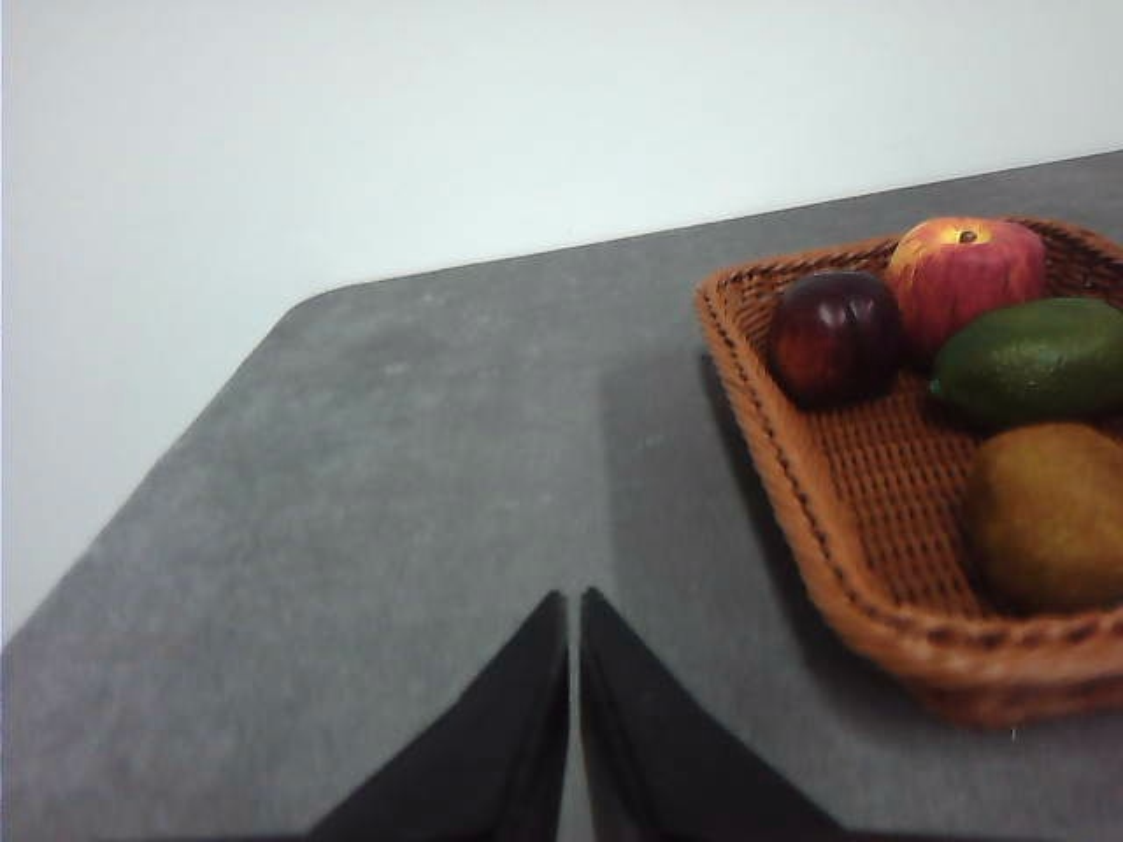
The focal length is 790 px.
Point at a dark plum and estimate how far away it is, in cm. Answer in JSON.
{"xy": [834, 334], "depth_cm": 35.8}
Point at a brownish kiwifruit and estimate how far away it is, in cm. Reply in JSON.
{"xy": [1048, 513], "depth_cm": 24.3}
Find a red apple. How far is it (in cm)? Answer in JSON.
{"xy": [965, 274], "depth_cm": 35.7}
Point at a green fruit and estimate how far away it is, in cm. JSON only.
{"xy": [1032, 356], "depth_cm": 31.6}
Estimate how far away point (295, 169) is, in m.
0.69
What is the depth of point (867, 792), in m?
0.23
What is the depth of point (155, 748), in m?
0.29
